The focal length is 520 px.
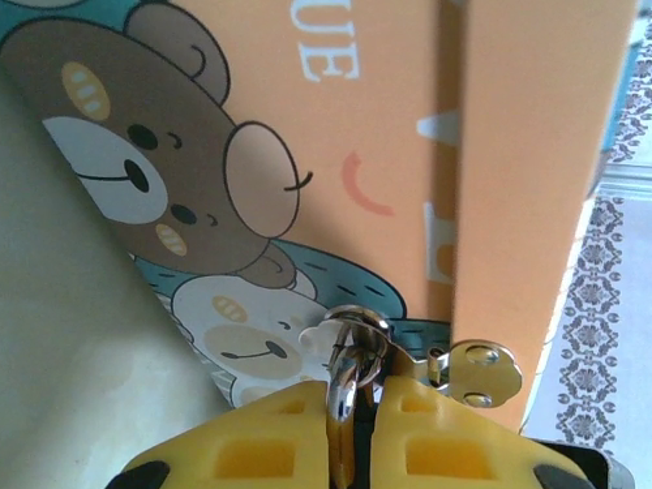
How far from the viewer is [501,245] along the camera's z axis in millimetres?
64

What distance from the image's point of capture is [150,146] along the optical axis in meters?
0.07

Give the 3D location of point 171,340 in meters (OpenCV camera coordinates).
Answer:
(-0.035, 0.022, 0.119)

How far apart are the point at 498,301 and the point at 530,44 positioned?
3.7 centimetres

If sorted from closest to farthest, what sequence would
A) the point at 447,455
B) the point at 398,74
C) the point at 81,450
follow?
the point at 398,74
the point at 447,455
the point at 81,450

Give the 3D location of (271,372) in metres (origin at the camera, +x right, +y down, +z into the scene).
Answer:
(-0.011, 0.027, 0.110)

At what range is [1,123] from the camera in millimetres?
73

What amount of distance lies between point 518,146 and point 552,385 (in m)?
0.72

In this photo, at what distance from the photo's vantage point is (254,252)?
3.12 inches

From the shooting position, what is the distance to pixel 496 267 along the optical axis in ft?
0.22

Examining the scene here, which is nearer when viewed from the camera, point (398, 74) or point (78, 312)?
point (398, 74)

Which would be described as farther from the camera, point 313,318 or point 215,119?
point 313,318

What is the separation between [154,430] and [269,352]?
3.7cm

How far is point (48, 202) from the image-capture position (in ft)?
0.27

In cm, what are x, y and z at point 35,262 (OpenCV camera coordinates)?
(-4.5, 0.3, 8.2)

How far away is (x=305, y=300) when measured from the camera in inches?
3.35

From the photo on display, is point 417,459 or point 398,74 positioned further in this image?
point 417,459

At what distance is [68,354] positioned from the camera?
9.1 cm

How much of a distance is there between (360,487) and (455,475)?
0.049ft

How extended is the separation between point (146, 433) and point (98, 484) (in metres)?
0.01

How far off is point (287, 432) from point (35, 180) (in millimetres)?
54

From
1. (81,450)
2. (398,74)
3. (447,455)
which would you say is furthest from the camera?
(81,450)

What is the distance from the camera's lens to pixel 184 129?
6.4 cm
